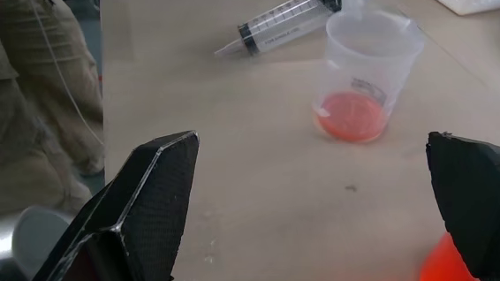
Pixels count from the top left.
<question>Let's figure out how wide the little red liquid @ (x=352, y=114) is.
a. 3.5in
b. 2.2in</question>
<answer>b</answer>
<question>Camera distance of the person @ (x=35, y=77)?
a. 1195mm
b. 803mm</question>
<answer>b</answer>
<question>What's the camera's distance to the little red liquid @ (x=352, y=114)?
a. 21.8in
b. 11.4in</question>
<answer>b</answer>
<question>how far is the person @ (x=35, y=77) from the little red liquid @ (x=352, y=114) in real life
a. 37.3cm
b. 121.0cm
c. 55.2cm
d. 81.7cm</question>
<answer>d</answer>
